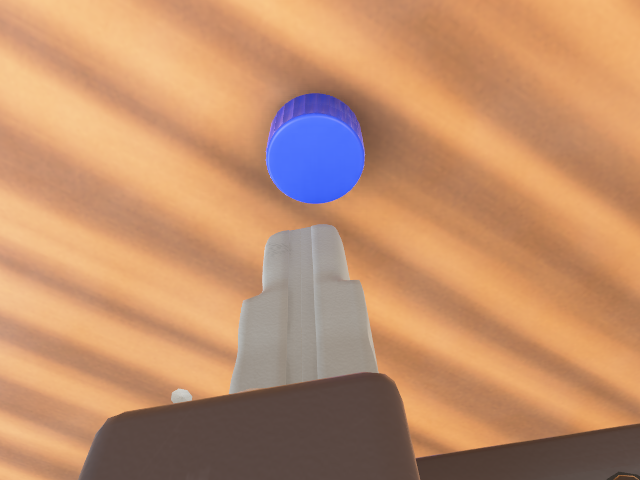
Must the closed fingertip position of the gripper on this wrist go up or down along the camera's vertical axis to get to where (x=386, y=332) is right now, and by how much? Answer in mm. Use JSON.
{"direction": "down", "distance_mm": 28}

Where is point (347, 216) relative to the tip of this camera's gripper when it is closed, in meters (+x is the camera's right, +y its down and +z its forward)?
(0.012, -0.016, 0.029)

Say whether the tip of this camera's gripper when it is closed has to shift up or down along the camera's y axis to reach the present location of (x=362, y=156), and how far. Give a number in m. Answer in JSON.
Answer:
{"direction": "up", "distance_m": 0.032}

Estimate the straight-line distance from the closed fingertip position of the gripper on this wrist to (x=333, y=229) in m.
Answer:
0.017

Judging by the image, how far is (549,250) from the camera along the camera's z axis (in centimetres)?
19.5

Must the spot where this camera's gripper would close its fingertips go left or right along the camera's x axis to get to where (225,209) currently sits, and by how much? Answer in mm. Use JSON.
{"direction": "left", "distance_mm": 29}

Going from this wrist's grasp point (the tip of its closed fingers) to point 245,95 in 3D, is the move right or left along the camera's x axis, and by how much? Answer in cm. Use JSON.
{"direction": "left", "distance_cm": 1.9}

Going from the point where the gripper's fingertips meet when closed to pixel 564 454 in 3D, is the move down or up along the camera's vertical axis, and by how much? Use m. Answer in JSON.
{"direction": "down", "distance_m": 0.018}

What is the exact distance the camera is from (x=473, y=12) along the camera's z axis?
15.2 cm

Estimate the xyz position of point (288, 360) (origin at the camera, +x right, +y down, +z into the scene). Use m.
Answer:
(-0.006, 0.023, 0.106)

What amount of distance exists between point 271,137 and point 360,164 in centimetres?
2.6

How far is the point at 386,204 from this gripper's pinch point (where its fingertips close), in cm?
4.2

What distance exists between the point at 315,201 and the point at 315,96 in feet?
0.100

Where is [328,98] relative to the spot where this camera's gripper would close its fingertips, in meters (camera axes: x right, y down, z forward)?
(0.005, -0.049, 0.003)

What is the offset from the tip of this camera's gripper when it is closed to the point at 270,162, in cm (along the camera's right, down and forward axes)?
(-1.1, -3.0, -0.2)

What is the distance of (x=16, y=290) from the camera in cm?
20.4

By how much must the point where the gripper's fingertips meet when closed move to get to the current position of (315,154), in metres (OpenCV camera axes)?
(0.001, -0.032, -0.003)

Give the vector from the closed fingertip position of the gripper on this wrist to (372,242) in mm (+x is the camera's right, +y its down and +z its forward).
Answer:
(21, -7, 35)

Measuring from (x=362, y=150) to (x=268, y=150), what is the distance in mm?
26

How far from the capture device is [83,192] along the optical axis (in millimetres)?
181
